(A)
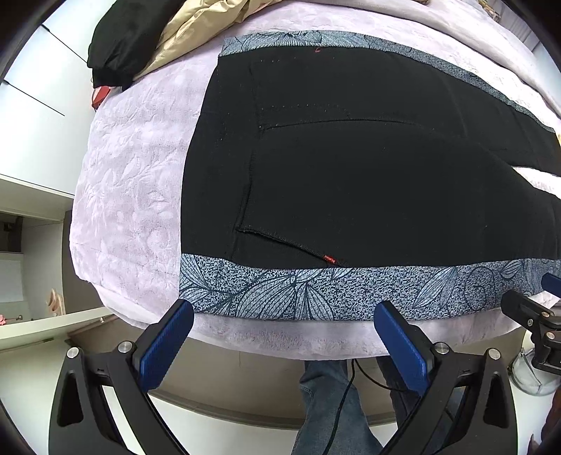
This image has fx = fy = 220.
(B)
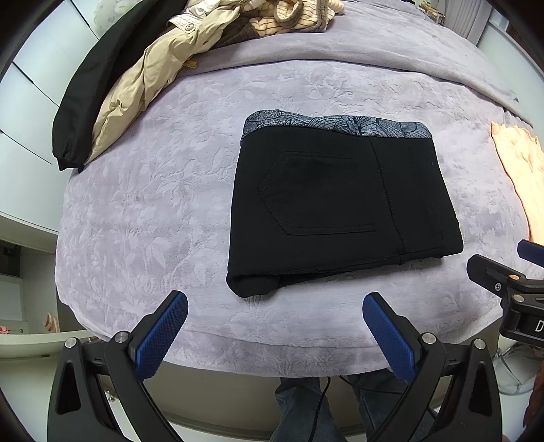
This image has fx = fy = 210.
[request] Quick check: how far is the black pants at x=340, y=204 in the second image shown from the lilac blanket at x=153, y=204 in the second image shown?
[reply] Around 27.5 centimetres.
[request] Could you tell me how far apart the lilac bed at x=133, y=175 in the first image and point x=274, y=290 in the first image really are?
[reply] Roughly 23.5 centimetres.
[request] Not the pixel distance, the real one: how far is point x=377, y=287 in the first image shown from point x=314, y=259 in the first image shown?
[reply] Estimated: 6.2 centimetres.
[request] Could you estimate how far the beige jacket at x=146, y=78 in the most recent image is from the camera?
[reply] 28.4 centimetres from the camera.
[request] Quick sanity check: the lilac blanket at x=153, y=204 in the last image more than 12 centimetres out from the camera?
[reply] Yep.
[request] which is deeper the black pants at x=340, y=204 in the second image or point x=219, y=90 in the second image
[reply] Looks like point x=219, y=90 in the second image.
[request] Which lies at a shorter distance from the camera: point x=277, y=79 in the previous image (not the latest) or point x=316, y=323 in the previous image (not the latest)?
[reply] That would be point x=316, y=323 in the previous image (not the latest).
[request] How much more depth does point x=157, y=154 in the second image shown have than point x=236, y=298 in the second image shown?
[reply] Roughly 7.9 centimetres.
